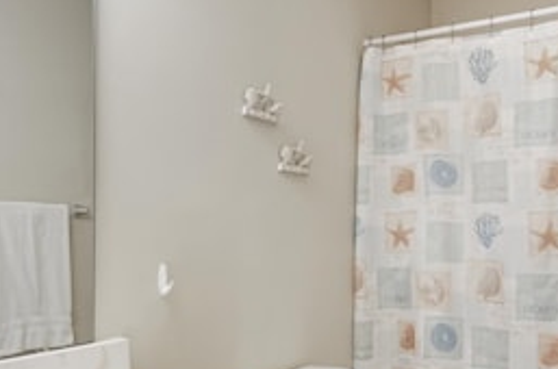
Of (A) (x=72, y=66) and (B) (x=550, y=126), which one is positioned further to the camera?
(B) (x=550, y=126)

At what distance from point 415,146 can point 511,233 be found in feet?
1.59

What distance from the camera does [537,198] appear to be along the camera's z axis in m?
1.87

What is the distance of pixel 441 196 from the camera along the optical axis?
2.08m

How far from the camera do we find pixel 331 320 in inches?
81.1

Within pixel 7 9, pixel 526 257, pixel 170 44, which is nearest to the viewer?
pixel 7 9

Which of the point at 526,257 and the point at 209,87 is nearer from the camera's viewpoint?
the point at 209,87

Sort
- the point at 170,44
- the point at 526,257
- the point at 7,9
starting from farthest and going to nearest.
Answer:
the point at 526,257
the point at 170,44
the point at 7,9

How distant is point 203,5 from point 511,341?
144 centimetres

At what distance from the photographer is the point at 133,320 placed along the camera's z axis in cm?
134

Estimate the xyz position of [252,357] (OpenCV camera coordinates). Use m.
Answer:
(-0.07, 0.51, 1.66)

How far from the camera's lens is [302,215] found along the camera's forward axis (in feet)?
6.34

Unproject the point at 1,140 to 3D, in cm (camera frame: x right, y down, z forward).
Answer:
(-52, -8, 116)

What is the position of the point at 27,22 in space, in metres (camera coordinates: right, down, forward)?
(-0.49, -0.31, 1.22)

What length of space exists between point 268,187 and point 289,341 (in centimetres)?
50

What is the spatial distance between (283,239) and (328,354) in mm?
505

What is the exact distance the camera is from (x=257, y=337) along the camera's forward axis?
1.68 m

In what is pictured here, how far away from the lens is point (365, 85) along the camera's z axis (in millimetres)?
2263

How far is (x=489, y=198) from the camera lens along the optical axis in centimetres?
197

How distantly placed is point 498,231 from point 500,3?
136cm

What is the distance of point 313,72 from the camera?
2027mm

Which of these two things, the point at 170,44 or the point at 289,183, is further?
the point at 289,183

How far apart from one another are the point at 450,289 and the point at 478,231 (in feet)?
0.78
